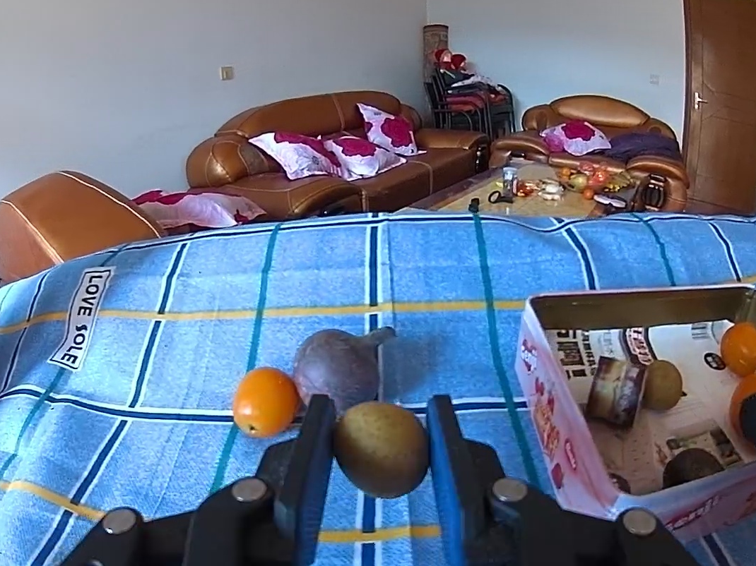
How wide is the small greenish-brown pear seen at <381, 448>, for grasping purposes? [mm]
24 mm
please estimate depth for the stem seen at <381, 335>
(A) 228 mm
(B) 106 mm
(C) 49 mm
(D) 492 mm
(A) 228 mm
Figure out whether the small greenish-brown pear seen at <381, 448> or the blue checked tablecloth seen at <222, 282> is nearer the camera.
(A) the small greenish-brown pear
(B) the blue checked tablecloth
(A) the small greenish-brown pear
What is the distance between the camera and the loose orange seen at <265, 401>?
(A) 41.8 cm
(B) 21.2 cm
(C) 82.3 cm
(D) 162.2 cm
(B) 21.2 cm
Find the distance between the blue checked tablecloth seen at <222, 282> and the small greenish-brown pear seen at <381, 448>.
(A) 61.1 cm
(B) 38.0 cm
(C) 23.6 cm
(C) 23.6 cm
